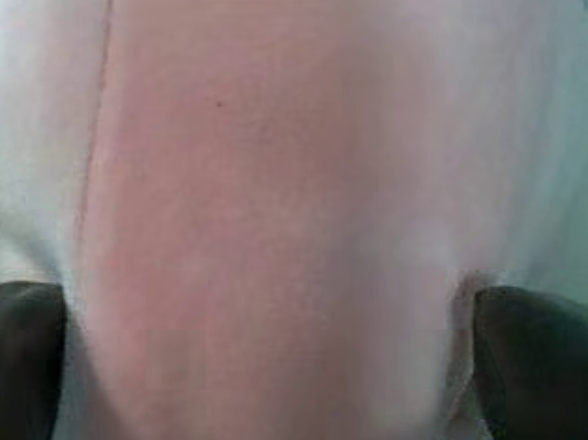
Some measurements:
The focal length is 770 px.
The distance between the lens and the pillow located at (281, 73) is 3.4 in.
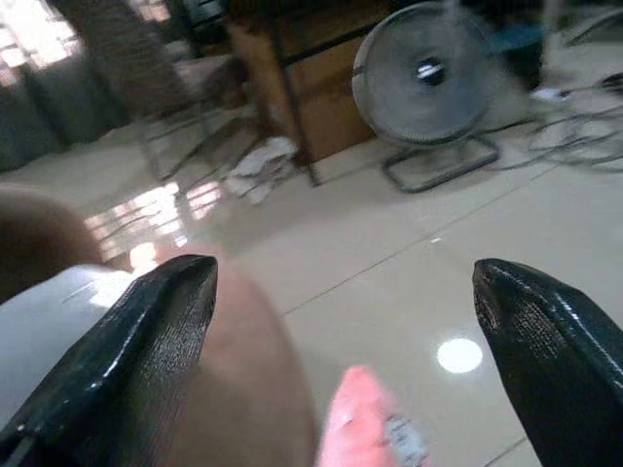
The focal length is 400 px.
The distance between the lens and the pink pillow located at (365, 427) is 18.9 in.
